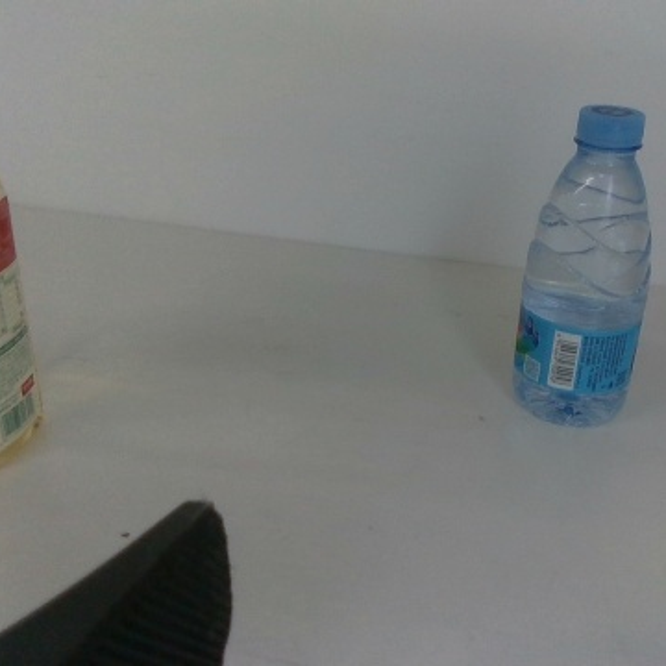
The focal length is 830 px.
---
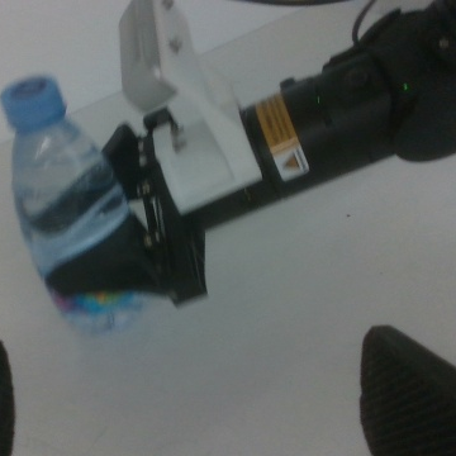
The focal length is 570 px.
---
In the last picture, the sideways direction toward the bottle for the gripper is left.
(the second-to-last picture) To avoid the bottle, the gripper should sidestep left.
